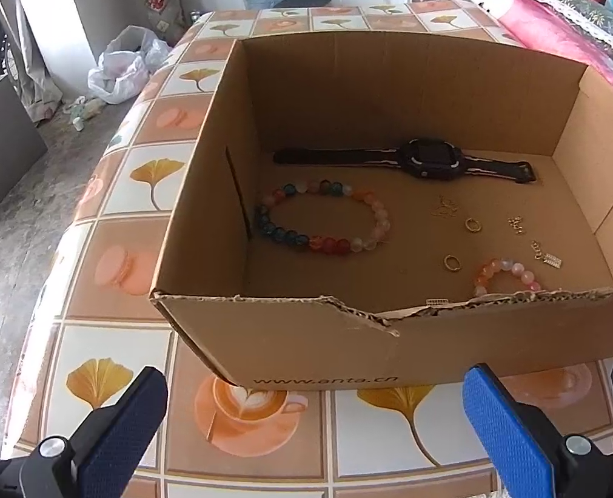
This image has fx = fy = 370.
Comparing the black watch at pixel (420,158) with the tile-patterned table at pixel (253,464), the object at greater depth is the black watch.
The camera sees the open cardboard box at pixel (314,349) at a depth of 14 cm.
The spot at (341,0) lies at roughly 174 cm from the camera.
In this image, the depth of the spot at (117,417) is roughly 8 cm.
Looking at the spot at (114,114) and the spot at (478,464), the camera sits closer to the spot at (478,464).
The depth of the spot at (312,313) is 12 cm.
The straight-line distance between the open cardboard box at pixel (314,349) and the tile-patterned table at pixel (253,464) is 9 cm.
